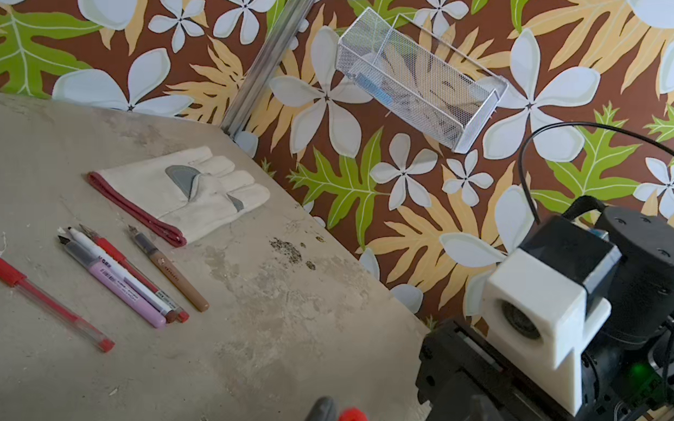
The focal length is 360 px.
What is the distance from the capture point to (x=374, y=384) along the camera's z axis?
470mm

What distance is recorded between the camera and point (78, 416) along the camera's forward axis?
0.286 meters

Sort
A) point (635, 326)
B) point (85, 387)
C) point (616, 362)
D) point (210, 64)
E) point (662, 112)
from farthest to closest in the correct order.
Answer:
point (210, 64) > point (662, 112) > point (85, 387) > point (616, 362) > point (635, 326)

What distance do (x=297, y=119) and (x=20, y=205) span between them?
0.522m

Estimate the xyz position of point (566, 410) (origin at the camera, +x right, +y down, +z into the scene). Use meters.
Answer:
(0.108, 0.088, 0.154)

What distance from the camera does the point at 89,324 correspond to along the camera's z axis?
1.094ft

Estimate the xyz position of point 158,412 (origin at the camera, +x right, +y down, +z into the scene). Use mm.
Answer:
(-135, 147, 313)

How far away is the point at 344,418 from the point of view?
0.302 ft

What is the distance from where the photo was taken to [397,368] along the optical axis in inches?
20.64

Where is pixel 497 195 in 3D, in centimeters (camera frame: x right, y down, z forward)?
(30.8, -2.7, 65.4)

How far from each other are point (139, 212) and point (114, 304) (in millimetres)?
131

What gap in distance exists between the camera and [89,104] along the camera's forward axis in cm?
65.0

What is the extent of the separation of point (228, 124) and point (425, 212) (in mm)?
486

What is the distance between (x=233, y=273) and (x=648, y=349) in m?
0.434

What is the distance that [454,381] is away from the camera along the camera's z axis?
0.171m

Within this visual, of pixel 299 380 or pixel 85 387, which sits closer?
pixel 85 387

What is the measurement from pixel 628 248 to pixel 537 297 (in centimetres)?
10.9

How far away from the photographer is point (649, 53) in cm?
52.2

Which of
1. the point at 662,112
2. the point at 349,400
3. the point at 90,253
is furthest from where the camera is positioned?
the point at 662,112

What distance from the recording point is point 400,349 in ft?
1.844

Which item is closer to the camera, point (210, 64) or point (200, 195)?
point (200, 195)

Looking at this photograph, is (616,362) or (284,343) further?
(284,343)

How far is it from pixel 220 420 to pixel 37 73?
0.510 meters
